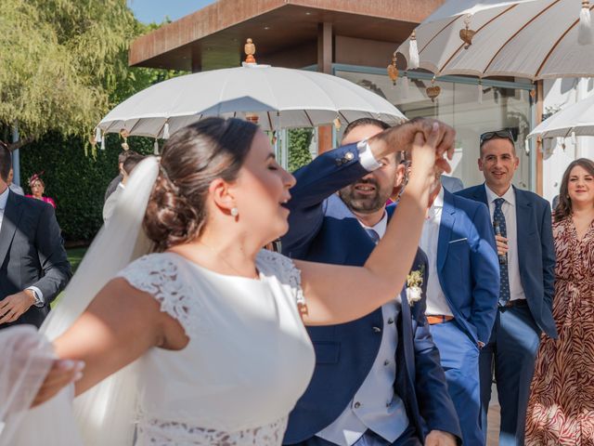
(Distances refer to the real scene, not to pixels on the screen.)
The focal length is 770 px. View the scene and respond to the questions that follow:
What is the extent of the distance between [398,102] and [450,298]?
809 cm

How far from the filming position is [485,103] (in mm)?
13703

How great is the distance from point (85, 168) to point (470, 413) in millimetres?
20748

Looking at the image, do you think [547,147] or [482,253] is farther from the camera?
[547,147]

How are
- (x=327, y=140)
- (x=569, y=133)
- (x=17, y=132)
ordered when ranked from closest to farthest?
1. (x=569, y=133)
2. (x=327, y=140)
3. (x=17, y=132)

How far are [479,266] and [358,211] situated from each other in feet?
6.75

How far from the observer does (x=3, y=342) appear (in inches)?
56.9

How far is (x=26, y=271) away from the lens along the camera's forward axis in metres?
4.91

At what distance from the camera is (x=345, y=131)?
3189 millimetres

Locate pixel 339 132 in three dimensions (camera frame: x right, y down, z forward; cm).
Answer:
(68, -146, 1245)

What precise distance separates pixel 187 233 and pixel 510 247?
413cm

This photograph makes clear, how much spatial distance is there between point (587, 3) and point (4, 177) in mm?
3592

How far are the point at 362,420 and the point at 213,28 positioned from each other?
35.1ft

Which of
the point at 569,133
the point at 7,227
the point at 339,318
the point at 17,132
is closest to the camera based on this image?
the point at 339,318

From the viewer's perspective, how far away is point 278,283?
217cm

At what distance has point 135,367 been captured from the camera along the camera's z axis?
189 centimetres

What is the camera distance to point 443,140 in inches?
87.8

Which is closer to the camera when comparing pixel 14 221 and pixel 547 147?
pixel 14 221

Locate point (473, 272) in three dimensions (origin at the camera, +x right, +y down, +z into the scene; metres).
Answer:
(1.13, 0.32, 4.92)

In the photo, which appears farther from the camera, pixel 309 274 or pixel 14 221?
pixel 14 221

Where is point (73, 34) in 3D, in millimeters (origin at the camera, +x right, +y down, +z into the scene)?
(-5559, -4681, 19219)

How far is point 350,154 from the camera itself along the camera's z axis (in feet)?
7.95

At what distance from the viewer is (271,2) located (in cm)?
1098
